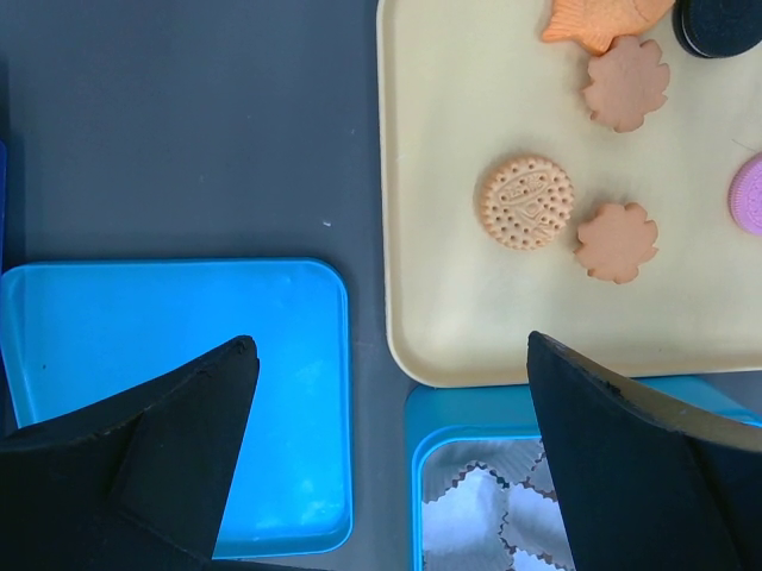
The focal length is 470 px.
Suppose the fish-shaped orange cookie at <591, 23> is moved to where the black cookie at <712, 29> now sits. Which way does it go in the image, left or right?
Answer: Right
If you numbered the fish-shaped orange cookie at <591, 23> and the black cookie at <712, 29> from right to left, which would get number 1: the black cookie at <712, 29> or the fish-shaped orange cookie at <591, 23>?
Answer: The black cookie
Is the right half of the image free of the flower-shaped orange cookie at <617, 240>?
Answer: No
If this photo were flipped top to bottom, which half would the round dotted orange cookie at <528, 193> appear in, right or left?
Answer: Right
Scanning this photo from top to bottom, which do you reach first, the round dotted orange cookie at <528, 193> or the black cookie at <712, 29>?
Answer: The black cookie
